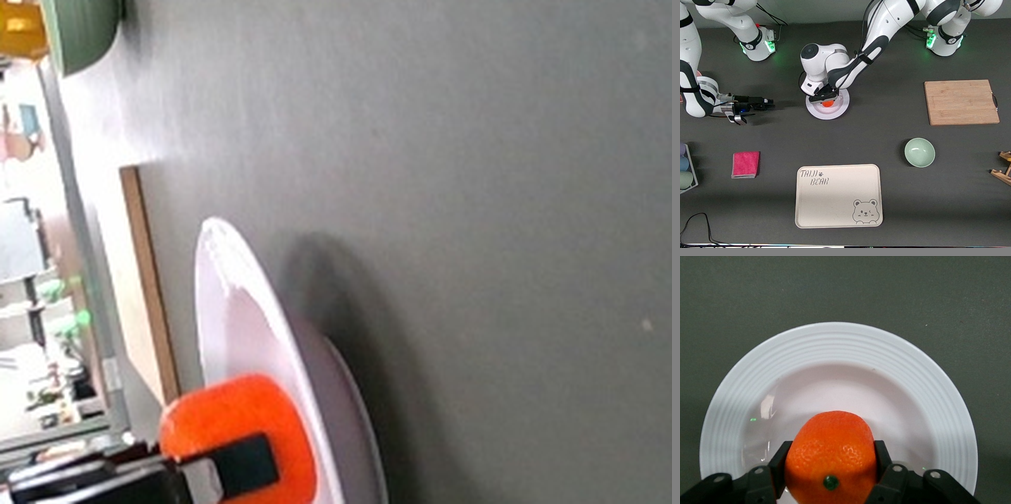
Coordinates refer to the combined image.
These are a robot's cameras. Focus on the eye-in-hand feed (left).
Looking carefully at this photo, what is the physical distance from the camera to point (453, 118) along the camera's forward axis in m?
0.250

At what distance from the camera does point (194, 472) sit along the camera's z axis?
34.7cm

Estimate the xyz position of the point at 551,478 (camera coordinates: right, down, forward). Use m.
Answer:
(0.053, 0.057, 0.231)

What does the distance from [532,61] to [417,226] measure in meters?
0.081

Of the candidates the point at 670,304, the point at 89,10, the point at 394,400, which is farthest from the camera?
the point at 89,10

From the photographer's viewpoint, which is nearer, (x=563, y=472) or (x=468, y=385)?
(x=563, y=472)

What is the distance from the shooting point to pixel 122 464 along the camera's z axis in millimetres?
359

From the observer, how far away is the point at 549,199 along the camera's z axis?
213mm

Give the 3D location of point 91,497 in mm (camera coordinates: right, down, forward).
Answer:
(-92, 92, 332)

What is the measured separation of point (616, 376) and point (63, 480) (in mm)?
232

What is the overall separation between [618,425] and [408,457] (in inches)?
4.99

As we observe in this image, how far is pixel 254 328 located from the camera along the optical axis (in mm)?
430

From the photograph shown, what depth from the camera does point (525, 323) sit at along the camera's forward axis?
0.760 ft

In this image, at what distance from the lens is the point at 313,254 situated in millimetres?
382

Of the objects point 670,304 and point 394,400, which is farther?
point 394,400

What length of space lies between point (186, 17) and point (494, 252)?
1.108 ft

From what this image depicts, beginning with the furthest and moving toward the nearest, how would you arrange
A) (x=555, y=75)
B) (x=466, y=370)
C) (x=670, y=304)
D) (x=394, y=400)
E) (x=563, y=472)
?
1. (x=394, y=400)
2. (x=466, y=370)
3. (x=563, y=472)
4. (x=555, y=75)
5. (x=670, y=304)

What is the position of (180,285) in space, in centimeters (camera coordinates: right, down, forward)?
(-12.6, 2.7, 73.8)

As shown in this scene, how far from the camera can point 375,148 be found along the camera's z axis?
303 millimetres

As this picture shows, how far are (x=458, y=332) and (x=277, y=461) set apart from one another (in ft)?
0.408

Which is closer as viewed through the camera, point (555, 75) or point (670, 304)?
point (670, 304)

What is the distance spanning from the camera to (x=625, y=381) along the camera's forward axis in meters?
0.196

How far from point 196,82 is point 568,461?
373 mm
